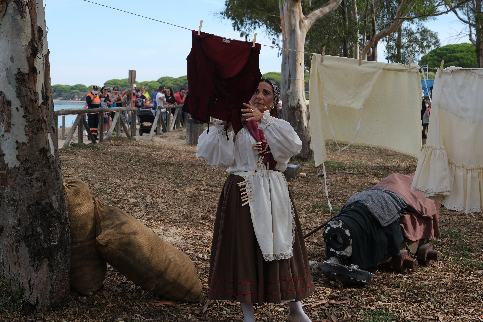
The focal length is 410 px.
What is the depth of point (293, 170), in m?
8.250
